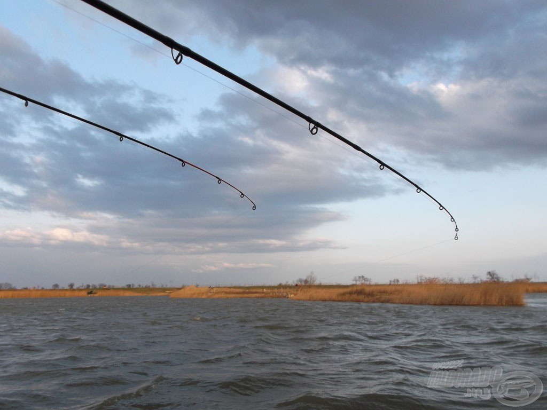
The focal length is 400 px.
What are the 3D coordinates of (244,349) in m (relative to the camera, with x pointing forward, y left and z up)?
(11.43, 0.83, -4.10)

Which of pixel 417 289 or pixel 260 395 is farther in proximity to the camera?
pixel 417 289

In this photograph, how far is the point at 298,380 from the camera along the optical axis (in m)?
7.63

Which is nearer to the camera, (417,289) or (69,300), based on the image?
(417,289)

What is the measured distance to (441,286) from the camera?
3028 cm

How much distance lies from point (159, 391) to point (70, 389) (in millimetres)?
1755

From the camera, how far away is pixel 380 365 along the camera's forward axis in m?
9.02

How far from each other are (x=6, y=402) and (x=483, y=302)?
28281 millimetres

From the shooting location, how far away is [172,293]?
245ft

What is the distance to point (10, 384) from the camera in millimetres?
7598

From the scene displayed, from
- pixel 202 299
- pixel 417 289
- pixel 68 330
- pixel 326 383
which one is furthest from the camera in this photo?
pixel 202 299

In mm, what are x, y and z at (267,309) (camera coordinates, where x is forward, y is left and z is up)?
(31344, 478, -8122)

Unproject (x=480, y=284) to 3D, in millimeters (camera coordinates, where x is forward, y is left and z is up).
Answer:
(28719, -14751, -5653)

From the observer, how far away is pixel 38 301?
57.2m

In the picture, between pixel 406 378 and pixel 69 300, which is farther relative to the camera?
pixel 69 300

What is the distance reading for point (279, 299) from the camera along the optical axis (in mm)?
53938

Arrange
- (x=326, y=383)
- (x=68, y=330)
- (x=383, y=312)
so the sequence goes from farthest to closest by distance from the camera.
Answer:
(x=383, y=312)
(x=68, y=330)
(x=326, y=383)

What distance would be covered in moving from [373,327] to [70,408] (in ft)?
43.7

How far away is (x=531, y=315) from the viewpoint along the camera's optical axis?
20156 mm

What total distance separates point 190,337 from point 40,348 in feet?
15.2

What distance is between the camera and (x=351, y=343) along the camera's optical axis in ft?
40.8

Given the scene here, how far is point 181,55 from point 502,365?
9.25 meters

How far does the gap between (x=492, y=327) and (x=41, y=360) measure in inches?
612
